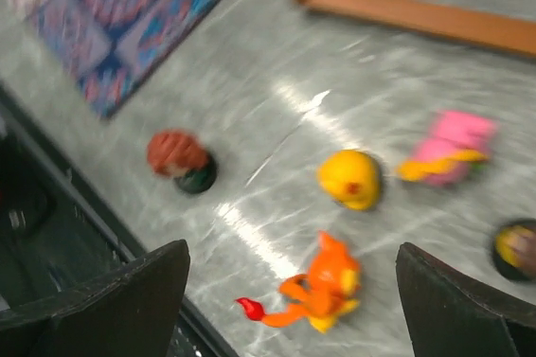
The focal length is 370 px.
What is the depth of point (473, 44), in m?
0.277
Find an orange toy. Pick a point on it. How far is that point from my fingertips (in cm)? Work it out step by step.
Where the fingertips would meet: at (289, 251), depth ~ 14.9 cm
Orange toy: at (331, 277), depth ~ 26.0 cm
Forward = object depth - fingertip depth = 26.0 - 14.9 = 11.1 cm
Right of the fingertips ~ 2.6 cm
Down from the fingertips ~ 3.3 cm
Total distance = sqrt(forward**2 + right**2 + down**2) = sqrt(11.1**2 + 2.6**2 + 3.3**2) = 11.9 cm
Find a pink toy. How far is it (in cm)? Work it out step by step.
Location: (441, 161)
Edge pixels: (427, 182), (480, 117)
Apparent size = sqrt((480 - 427)**2 + (182 - 117)**2) = 84 px
Physical size ~ 5.6 cm
Depth = focal length * physical size / apparent size = 370 * 5.6 / 84 = 24.7 cm
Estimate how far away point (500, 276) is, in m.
0.263
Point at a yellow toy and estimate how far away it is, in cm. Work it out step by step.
Location: (348, 175)
Edge pixels: (335, 200), (370, 158)
Apparent size = sqrt((370 - 335)**2 + (200 - 158)**2) = 55 px
Physical size ~ 3.7 cm
Depth = focal length * physical size / apparent size = 370 * 3.7 / 55 = 24.9 cm
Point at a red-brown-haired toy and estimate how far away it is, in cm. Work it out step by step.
Location: (176, 154)
Edge pixels: (151, 139), (214, 180)
Apparent size = sqrt((214 - 151)**2 + (180 - 139)**2) = 75 px
Physical size ~ 6.3 cm
Depth = focal length * physical size / apparent size = 370 * 6.3 / 75 = 31.1 cm
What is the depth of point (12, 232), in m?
0.377
